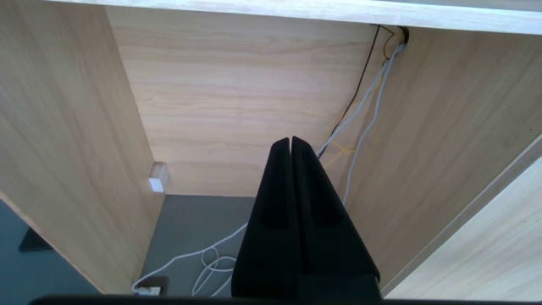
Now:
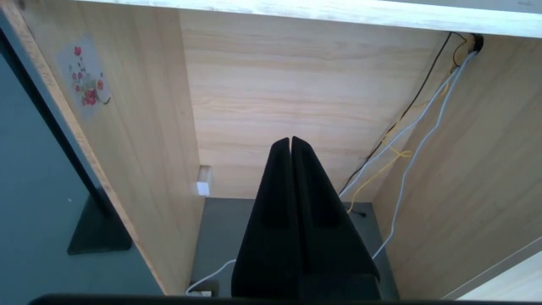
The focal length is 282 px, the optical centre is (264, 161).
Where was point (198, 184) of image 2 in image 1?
[150, 180]
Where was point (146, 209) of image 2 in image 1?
[52, 199]
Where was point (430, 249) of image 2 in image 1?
[371, 244]
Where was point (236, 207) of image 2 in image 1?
[193, 204]
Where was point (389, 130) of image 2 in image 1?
[337, 125]
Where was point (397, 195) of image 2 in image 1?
[350, 191]
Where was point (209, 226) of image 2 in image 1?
[166, 222]
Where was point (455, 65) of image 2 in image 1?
[385, 58]
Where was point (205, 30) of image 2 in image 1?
[134, 27]
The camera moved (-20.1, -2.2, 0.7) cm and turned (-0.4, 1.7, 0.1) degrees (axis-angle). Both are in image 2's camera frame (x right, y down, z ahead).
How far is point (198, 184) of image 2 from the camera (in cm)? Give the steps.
Match in image 1: (150, 180)
Lens distortion: small
With the camera's turn undone = (150, 180) rotated by (0.4, -1.7, -0.1) degrees = (140, 178)
Parallax in x = 140 − 198 = -58 px
Pixels from centre = 140 − 264 = -124 px
Depth = (focal length × move right − pixels from centre × move ahead) / parallax = (282 × (-20.1) − (-124) × 0.7) / (-58) = (-5668.2 − (-86.8)) / (-58) = -5581.4 / (-58) = 96.2 cm
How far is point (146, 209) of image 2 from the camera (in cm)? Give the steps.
Match in image 1: (52, 199)
Lens distortion: small
With the camera's turn undone = (52, 199) rotated by (0.4, -1.7, -0.1) degrees = (39, 198)
Parallax in x = 39 − 146 = -107 px
Pixels from centre = 39 − 264 = -225 px
Depth = (focal length × move right − pixels from centre × move ahead) / parallax = (282 × (-20.1) − (-225) × 0.7) / (-107) = (-5668.2 − (-157.5)) / (-107) = -5510.7 / (-107) = 51.5 cm
